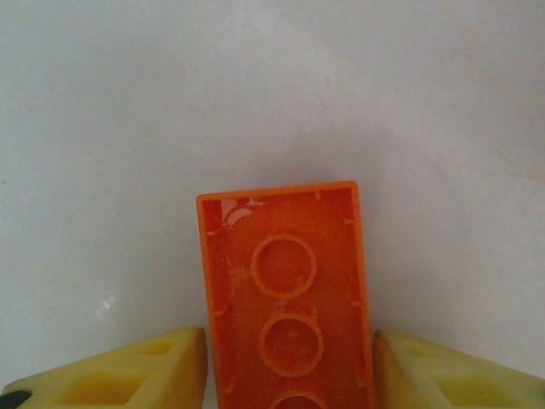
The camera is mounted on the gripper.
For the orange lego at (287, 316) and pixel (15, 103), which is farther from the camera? Pixel (15, 103) lies farther out.
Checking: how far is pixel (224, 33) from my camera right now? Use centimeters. Somewhere near 9.4 centimeters.
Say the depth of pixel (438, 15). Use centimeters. 8.9 centimeters.
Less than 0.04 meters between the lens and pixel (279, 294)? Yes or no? No.
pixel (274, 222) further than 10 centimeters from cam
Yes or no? No.
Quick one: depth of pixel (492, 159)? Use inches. Close to 3.5 inches.
